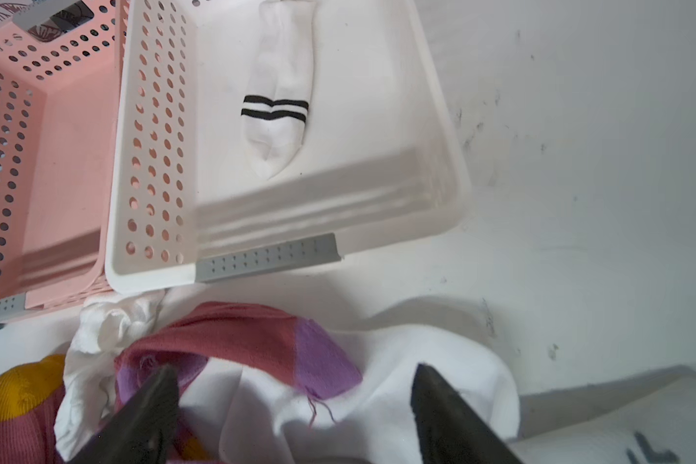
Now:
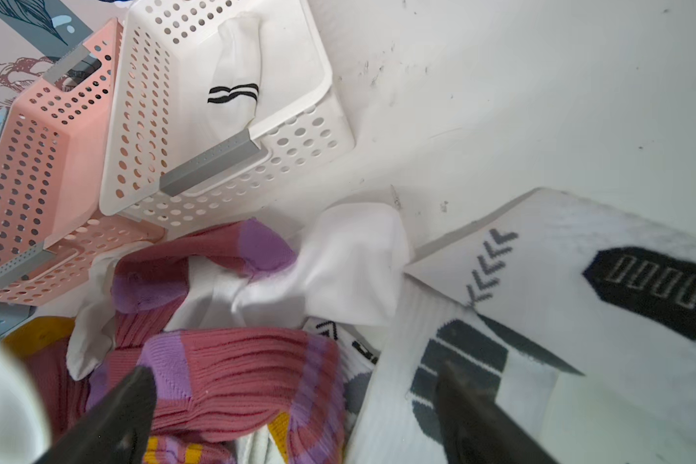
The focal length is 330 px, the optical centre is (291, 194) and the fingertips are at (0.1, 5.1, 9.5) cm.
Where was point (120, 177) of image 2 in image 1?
[131, 222]
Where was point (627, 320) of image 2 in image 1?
out of view
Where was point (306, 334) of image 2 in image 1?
out of view
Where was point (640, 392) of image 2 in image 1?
out of view
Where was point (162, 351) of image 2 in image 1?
out of view
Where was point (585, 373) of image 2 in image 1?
out of view
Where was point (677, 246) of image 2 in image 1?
out of view
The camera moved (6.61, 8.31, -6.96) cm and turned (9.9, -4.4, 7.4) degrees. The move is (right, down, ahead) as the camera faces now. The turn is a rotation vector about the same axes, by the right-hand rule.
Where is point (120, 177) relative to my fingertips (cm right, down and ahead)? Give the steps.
Match in image 1: (131, 222)
Lens distortion: small
With the camera's turn undone = (131, 222) rotated by (-9.9, 4.4, -7.4) degrees = (165, 298)
Disparity in y = 298 - 177 = 121 px
Pixels from centre = 298 - 194 = 104 px
Depth = (focal length * move down - pixels from centre * move ahead) / disparity = (330 * 8.31 - 104 * (-6.96)) / 121 = (2742.3 - (-723.84)) / 121 = 3466.14 / 121 = 28.6 cm
Right of the camera ≈ -14.9 cm
Down from the camera ≈ -1.3 cm
Offset = (right, down, depth) - fingertips = (-14.9, -1.3, 28.6) - (0.1, 5.1, 9.5) = (-15.0, -6.4, 19.1) cm
Would closing now pinch that exact spot? no
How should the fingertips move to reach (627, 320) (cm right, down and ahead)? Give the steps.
Match in image 1: out of view, so can't triangulate
Depth ≈ 13.9 cm
Right of the camera ≈ 14.2 cm
Down from the camera ≈ 5.0 cm
Offset = (right, down, depth) - fingertips = (14.2, 5.0, 13.9) - (0.1, 5.1, 9.5) = (14.1, -0.1, 4.4) cm
Would closing now pinch that exact spot? no
